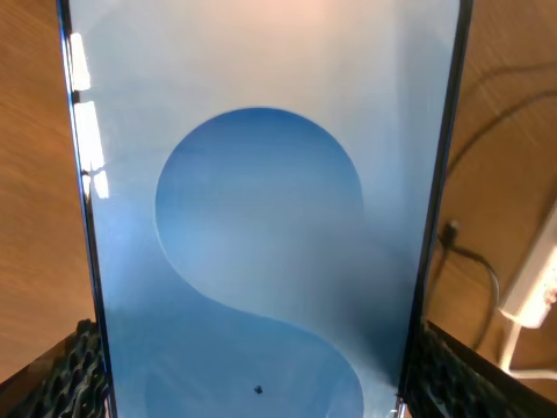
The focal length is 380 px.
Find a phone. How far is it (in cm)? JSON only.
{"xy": [263, 108], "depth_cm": 7.4}
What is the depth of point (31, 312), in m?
0.27
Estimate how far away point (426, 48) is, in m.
0.07
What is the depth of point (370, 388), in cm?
9.3
